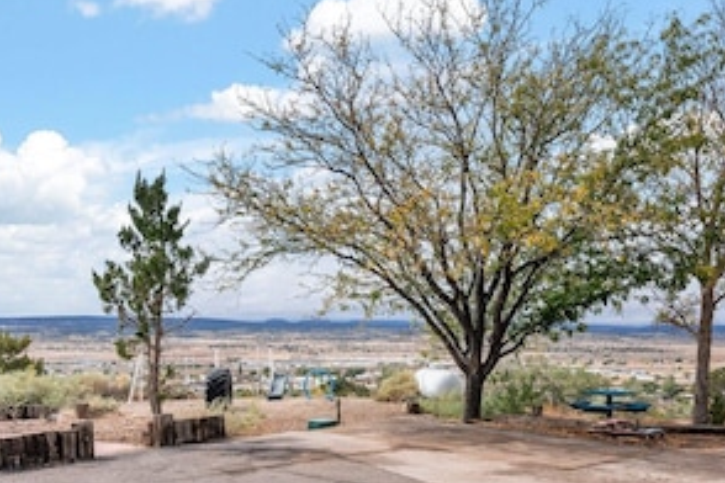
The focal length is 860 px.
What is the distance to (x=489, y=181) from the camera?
14017mm

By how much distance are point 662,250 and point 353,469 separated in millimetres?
6444

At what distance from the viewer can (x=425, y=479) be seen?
960cm

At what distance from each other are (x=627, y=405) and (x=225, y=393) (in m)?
8.80

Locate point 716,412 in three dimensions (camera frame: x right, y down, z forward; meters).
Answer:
(8.08, 3.87, 18.66)

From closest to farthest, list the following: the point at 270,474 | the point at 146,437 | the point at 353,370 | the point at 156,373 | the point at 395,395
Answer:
the point at 270,474 < the point at 146,437 < the point at 156,373 < the point at 395,395 < the point at 353,370

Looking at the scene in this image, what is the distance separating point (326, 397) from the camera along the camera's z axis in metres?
22.0

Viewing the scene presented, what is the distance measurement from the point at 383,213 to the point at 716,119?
236 inches

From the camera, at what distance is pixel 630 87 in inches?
535

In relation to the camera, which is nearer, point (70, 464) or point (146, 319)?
point (70, 464)

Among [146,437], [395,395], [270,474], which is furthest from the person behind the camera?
[395,395]

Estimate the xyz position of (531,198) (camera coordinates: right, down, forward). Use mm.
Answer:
(2457, -620, 12466)

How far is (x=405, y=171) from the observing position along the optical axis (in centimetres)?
1408

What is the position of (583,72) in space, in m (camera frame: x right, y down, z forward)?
(3.46, -2.62, 13.58)

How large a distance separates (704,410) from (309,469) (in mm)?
8650

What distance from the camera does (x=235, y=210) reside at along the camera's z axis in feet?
46.9

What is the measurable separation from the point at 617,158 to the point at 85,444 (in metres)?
8.60

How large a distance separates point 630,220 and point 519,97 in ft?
8.62

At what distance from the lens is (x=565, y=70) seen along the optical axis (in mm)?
13748

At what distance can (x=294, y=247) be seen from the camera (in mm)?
14391

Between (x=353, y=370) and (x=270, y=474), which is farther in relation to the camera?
(x=353, y=370)

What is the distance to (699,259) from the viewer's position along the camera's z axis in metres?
13.5

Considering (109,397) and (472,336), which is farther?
(109,397)
